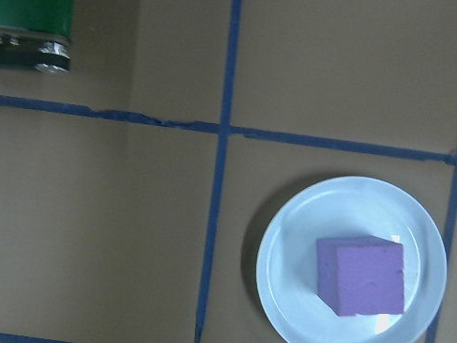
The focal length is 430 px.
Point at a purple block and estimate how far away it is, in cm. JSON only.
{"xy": [360, 275], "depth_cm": 38.3}
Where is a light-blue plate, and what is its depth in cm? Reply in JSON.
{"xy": [287, 226], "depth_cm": 44.2}
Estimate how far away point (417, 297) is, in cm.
44.8
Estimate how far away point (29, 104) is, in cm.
44.4
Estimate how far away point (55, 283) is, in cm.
45.9
